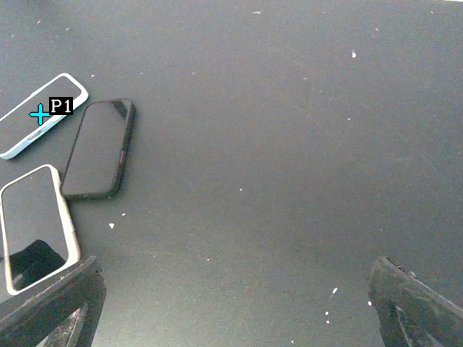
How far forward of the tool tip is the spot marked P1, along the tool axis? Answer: 0.338 meters
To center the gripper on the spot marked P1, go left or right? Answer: left
